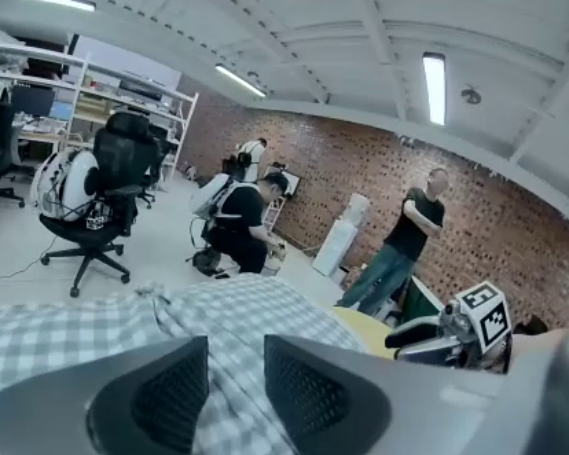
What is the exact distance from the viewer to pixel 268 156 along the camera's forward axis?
4.316 meters

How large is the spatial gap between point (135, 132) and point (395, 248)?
7.858 ft

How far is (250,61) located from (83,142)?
10.248 feet

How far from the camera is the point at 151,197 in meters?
2.679

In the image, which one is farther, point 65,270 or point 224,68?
point 224,68

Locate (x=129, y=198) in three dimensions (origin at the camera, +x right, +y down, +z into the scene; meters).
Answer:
(-0.850, -0.172, 0.950)

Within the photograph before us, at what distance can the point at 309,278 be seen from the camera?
280.4cm

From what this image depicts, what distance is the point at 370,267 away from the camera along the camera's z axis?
2.118m

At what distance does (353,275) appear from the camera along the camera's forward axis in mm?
2918

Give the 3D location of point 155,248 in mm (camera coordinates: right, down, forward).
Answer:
(-1203, 194, 1712)

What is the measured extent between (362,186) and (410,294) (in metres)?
1.801

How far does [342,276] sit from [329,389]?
10.329 feet

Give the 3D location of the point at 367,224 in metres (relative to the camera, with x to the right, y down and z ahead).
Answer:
(1.327, -0.047, 3.342)

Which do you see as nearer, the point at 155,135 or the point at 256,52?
the point at 155,135

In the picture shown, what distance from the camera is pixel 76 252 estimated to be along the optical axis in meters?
0.946

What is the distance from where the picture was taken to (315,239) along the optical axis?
12.162 ft

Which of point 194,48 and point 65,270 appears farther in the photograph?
point 194,48

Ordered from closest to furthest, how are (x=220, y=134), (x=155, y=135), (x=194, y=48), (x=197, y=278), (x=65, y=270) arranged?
(x=65, y=270) → (x=197, y=278) → (x=155, y=135) → (x=194, y=48) → (x=220, y=134)

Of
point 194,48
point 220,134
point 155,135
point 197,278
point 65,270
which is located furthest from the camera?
point 220,134

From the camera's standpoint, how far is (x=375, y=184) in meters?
3.331

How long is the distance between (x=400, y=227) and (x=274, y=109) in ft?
12.226

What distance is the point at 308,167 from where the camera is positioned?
3901 mm

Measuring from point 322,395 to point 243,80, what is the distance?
164.92 inches
